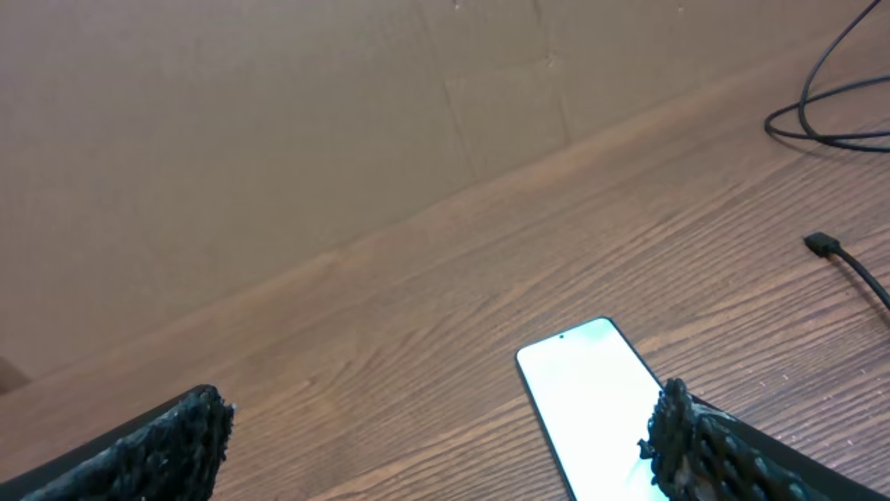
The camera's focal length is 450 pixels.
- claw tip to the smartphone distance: 0.228 m.
